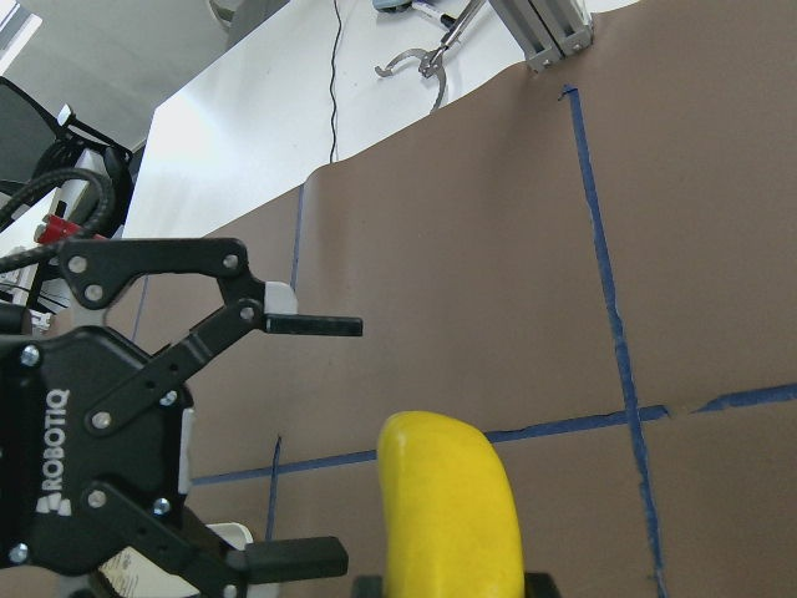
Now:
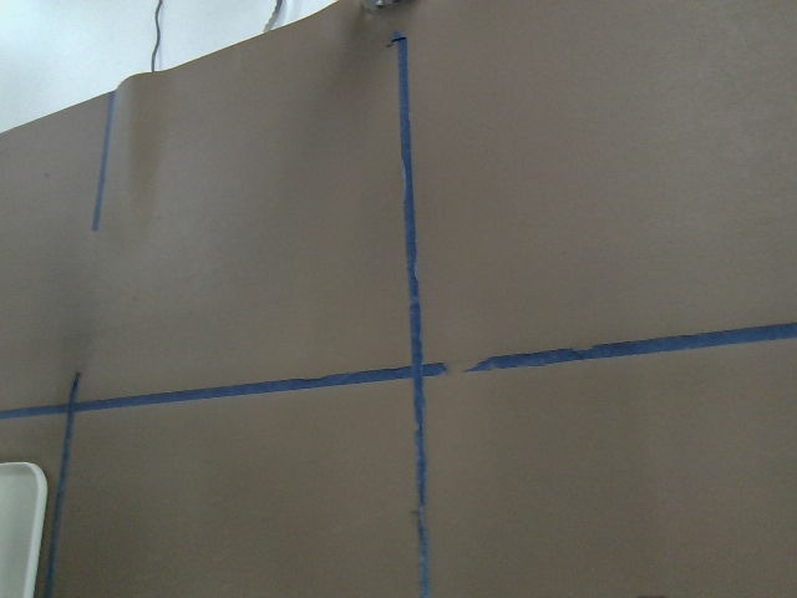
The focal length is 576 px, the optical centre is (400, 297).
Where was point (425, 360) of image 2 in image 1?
[640, 403]
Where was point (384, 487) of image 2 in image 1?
[607, 547]
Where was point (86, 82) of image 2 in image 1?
[274, 185]
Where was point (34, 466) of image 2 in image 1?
[242, 527]
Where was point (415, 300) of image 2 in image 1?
[620, 340]
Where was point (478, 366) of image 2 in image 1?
[708, 406]
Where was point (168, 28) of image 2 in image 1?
[342, 130]
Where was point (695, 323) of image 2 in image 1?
out of view
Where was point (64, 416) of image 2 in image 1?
[268, 479]
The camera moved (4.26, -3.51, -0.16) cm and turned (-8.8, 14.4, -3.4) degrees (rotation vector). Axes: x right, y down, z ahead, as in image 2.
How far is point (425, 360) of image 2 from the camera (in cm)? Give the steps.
Match in image 1: (640, 403)
Lens distortion: small
Corrected for the turn = (640, 403) rotated by (8.8, -14.4, 3.4) degrees = (477, 318)
Disparity in x = 477 - 425 = 52 px
Pixels from centre = 477 - 400 = 77 px
Depth = (focal length * move right - pixels from centre * move ahead) / disparity = (576 * 4.26 - 77 * (-0.16)) / 52 = (2453.76 - (-12.32)) / 52 = 2466.08 / 52 = 47.4 cm
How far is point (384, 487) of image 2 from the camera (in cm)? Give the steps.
Match in image 1: (607, 547)
Lens distortion: small
Corrected for the turn = (607, 547) rotated by (8.8, -14.4, 3.4) degrees = (437, 444)
Disparity in x = 437 - 384 = 53 px
Pixels from centre = 437 - 400 = 37 px
Depth = (focal length * move right - pixels from centre * move ahead) / disparity = (576 * 4.26 - 37 * (-0.16)) / 53 = (2453.76 - (-5.92)) / 53 = 2459.68 / 53 = 46.4 cm
